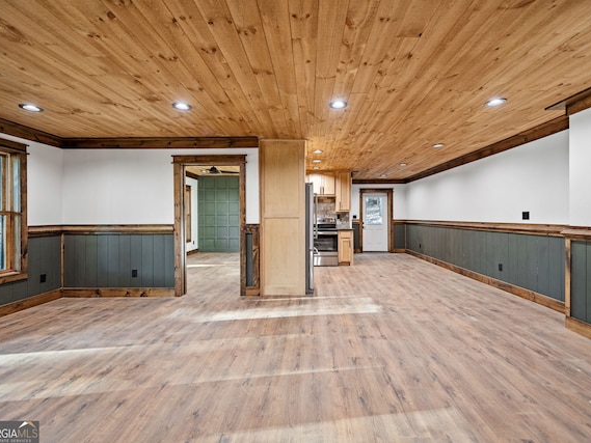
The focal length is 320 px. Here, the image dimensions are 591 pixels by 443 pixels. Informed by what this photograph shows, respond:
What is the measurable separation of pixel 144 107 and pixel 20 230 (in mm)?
2491

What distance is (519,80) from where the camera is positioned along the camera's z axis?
8.78 feet

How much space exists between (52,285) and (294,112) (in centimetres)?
423

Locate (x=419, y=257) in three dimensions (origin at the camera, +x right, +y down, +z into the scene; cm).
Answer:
(343, 101, 887)

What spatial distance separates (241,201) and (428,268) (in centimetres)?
468

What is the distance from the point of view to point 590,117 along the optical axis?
9.83ft

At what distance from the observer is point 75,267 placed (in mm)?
4969

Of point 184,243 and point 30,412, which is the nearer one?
point 30,412

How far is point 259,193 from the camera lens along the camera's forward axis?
484 centimetres

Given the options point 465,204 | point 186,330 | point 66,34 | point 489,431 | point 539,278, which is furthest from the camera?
point 465,204

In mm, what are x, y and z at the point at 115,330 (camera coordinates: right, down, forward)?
(-1884, 1146, 3469)

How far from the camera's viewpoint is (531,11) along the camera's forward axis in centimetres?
178

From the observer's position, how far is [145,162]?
4984 millimetres

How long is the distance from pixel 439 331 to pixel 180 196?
394 centimetres

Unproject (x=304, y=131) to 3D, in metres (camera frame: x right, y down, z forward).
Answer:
(0.13, -1.21, 4.33)

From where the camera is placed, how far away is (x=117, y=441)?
5.70ft

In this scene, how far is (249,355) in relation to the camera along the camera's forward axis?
2779mm

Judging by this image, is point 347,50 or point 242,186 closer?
point 347,50

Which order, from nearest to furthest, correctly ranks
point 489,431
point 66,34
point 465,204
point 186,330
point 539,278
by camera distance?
point 489,431, point 66,34, point 186,330, point 539,278, point 465,204

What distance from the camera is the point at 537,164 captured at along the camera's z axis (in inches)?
174

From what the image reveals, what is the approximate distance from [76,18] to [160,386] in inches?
94.1

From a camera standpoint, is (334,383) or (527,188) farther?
(527,188)

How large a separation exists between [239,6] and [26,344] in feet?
11.3
